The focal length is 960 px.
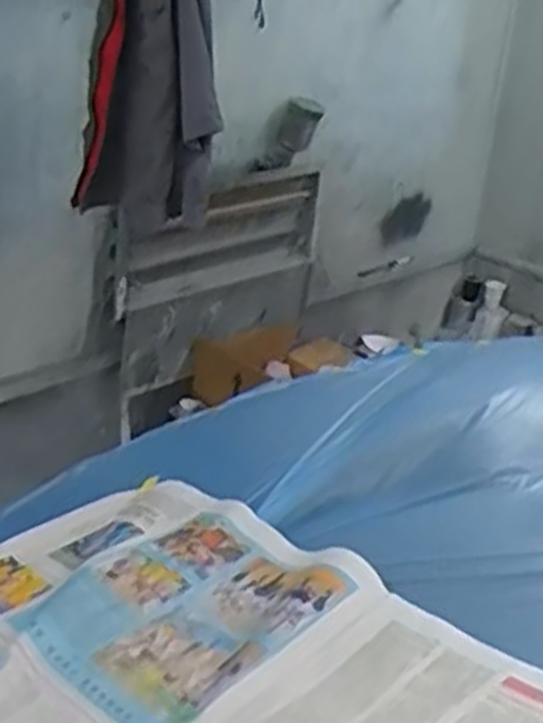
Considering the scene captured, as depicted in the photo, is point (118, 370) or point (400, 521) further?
point (118, 370)

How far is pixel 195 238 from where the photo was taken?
7.713ft

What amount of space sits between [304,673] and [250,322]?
1891 mm

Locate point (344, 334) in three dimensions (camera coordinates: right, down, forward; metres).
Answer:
(0.225, -0.085, 2.955)

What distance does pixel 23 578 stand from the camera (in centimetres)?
92.1

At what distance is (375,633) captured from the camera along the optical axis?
0.780m

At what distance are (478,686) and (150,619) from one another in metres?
0.284

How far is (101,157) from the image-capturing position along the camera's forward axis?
1666 mm

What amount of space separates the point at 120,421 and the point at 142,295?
364 millimetres

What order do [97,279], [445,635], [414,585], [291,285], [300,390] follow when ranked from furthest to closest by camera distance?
[291,285] → [97,279] → [300,390] → [414,585] → [445,635]

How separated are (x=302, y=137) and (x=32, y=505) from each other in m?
1.484

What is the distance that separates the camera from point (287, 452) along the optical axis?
1.109 metres

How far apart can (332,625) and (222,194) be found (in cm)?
168.7

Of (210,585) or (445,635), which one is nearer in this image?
(445,635)

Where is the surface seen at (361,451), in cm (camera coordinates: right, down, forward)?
(9.9, 9.7, 105.3)

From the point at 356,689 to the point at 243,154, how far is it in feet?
6.168

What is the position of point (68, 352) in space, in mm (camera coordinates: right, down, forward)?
(-483, -22, 2293)

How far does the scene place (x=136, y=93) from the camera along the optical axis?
161.8 cm

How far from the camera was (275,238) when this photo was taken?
2529 mm

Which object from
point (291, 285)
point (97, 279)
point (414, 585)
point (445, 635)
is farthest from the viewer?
point (291, 285)

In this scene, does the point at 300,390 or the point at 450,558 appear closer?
the point at 450,558

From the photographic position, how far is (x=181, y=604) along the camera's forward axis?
2.785 feet

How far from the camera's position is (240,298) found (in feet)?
8.359
